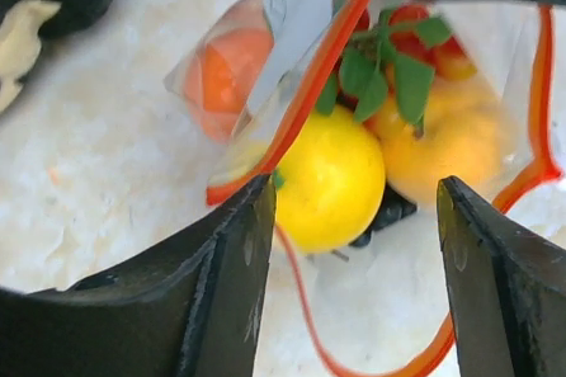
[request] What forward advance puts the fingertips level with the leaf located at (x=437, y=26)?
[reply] ~82 millimetres
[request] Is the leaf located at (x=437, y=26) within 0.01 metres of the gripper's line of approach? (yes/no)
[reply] No
